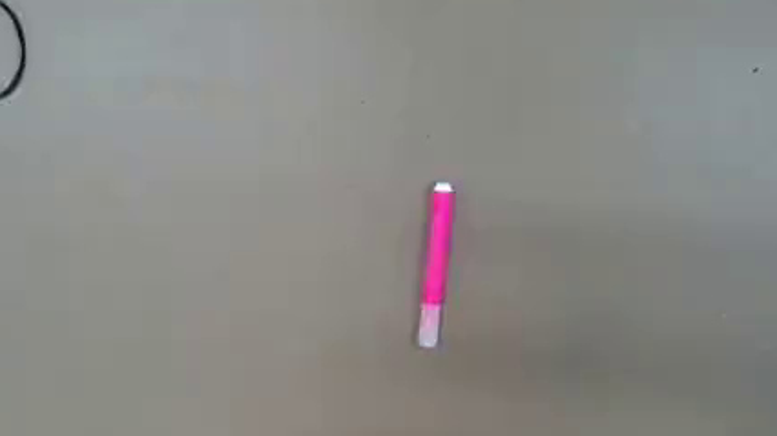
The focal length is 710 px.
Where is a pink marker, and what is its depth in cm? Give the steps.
Position in the image: (435, 265)
Opposite edges: (428, 348), (443, 182)
Span in the image = sqrt((443 - 428)^2 + (348 - 182)^2) = 167 px
Physical span: about 13.4 cm
Depth = focal length * physical span / span in the image = 710 * 13.4 / 167 = 57.0 cm
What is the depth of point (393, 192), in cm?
56.2
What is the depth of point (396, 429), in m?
0.613
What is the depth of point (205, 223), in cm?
57.2
